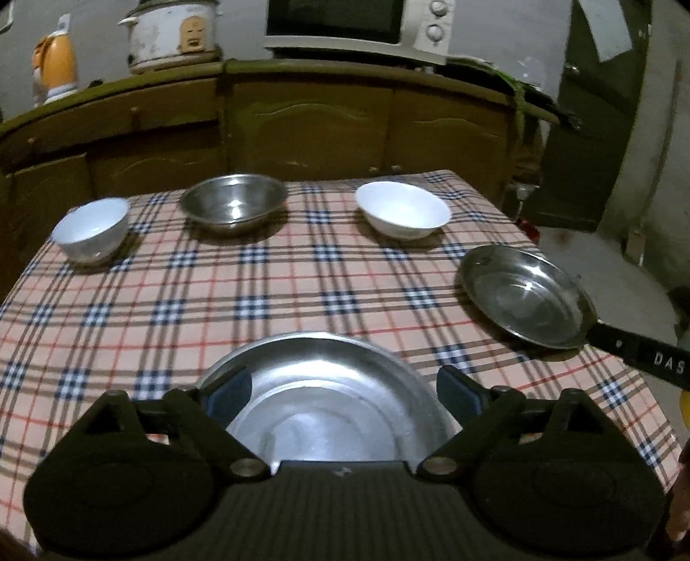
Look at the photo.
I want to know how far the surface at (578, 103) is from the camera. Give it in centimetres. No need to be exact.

It's roughly 118 cm from the lens.

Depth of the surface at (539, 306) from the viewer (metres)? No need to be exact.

About 0.40 m.

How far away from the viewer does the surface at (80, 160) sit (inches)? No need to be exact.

It's about 23 in away.

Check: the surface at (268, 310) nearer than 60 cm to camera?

yes

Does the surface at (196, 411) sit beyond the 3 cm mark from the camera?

yes

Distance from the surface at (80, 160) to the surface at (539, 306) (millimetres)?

Close to 1018 mm.

